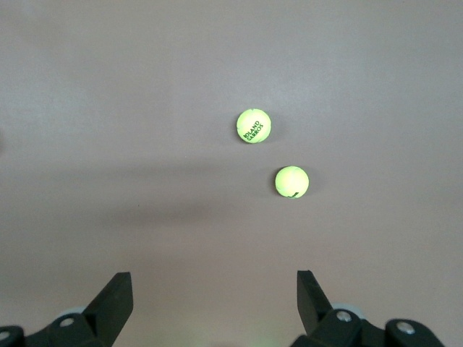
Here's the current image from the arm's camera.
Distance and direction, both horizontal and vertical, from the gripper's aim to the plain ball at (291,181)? 131 millimetres to the right and 0 millimetres up
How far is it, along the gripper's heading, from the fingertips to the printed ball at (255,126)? 391 millimetres
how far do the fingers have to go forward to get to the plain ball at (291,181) 403 millimetres
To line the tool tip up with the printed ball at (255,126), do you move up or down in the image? up
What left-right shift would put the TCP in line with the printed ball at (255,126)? 57 millimetres to the right
